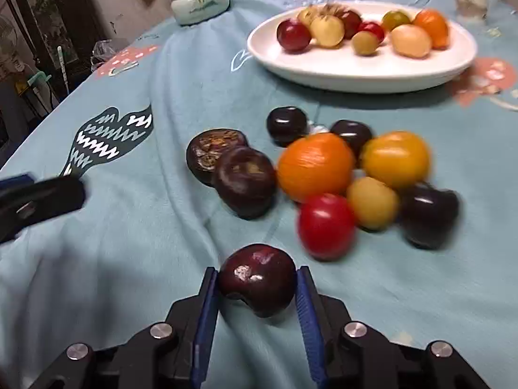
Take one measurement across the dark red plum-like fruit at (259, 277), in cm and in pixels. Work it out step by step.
Real size ≈ 2.6 cm
Opposite edges: (245, 303), (277, 248)
Size in the image = √((277 − 245)² + (303 − 248)²) = 64 px
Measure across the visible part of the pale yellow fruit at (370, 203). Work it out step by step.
Real size ≈ 2.6 cm
Opposite edges: (361, 227), (380, 181)
Size in the image = √((380 − 361)² + (227 − 181)²) = 50 px
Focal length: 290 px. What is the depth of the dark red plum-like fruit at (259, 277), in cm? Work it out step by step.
Depth = focal length × real size / size in the image = 290 × 2.6 / 64 = 11.8 cm
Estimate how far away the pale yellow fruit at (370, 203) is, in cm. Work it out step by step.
Depth = focal length × real size / size in the image = 290 × 2.6 / 50 = 15.1 cm
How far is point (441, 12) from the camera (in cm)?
35.8
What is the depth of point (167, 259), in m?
0.169
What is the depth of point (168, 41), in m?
0.450
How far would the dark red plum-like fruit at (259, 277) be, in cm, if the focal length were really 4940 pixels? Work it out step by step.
Depth = focal length × real size / size in the image = 4940 × 2.6 / 64 = 200.7 cm
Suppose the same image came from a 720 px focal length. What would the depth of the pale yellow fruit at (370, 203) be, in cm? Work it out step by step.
Depth = focal length × real size / size in the image = 720 × 2.6 / 50 = 37.4 cm
